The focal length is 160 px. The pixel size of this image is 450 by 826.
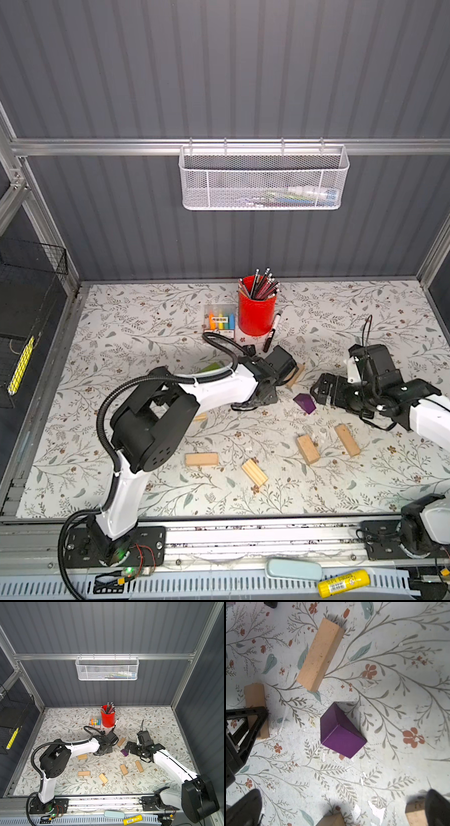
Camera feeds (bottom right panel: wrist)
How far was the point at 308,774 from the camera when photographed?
21.9 cm

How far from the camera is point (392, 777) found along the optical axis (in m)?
0.169

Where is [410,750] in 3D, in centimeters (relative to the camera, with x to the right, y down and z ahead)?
(7.1, 3.3, 15.9)

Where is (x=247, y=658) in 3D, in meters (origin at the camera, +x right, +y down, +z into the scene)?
(-0.142, -0.082, 0.260)

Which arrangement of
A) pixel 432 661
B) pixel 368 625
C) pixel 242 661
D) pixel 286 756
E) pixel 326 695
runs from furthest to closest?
pixel 242 661 → pixel 286 756 → pixel 326 695 → pixel 368 625 → pixel 432 661

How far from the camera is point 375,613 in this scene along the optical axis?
6.49 inches

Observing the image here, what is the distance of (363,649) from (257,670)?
170 mm

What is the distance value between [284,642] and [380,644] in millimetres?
134

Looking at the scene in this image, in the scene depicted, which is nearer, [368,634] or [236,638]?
[368,634]

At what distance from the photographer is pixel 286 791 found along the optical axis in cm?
23.9

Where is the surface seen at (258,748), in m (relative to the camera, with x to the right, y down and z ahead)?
(-0.121, 0.049, 0.260)

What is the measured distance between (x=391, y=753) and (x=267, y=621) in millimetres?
237

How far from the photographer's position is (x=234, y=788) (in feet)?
0.965

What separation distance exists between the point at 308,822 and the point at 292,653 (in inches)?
8.24

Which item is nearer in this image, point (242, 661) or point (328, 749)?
point (328, 749)

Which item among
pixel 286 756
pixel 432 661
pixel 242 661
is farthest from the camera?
pixel 242 661

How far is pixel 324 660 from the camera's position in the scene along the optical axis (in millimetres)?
182

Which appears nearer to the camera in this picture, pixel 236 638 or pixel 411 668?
pixel 411 668

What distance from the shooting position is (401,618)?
154 millimetres

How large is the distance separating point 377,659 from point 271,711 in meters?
0.164

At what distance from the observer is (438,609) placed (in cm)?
13.9

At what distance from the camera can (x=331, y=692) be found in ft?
0.642

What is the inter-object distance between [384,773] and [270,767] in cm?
16.8
